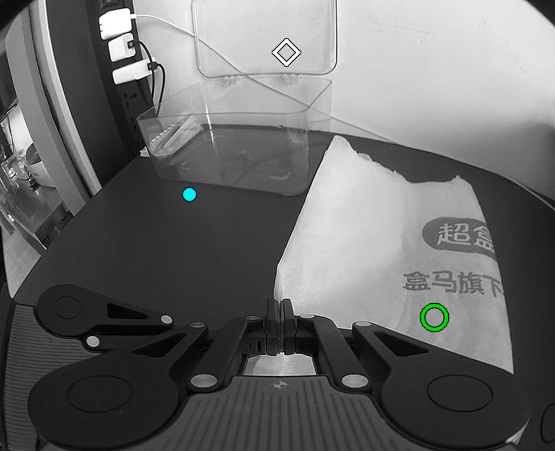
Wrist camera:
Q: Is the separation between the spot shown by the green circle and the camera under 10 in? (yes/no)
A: Yes
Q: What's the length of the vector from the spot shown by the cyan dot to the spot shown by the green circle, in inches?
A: 11.9
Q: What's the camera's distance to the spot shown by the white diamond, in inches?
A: 12.5
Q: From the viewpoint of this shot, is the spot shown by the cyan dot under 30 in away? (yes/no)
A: Yes
